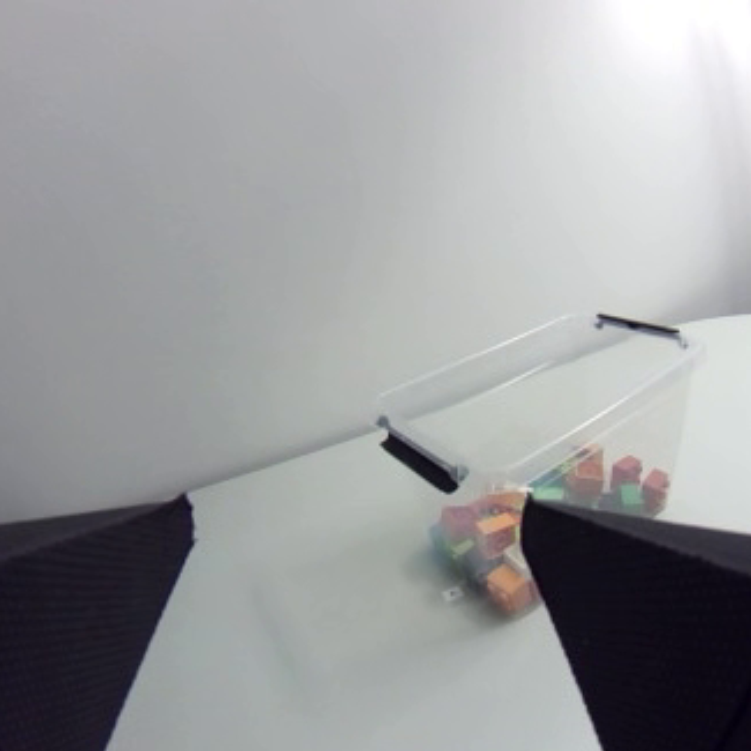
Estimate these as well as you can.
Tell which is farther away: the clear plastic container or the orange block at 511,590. the clear plastic container
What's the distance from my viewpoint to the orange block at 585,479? approx. 37.5 cm
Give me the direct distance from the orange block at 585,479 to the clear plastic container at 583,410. approx. 22.6 cm
